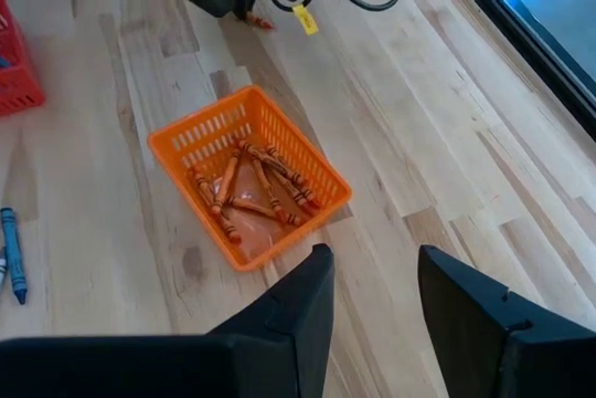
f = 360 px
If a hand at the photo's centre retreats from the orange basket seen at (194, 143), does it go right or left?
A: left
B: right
B
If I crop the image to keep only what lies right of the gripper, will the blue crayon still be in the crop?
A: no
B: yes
A
